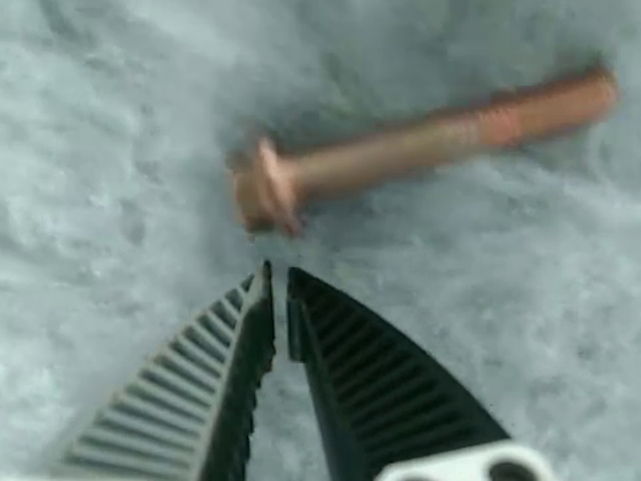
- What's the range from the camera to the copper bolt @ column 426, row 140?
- 12.0 cm
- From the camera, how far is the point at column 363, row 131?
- 12.4 cm
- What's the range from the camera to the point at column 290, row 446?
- 15.2 cm
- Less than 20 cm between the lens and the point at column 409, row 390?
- yes
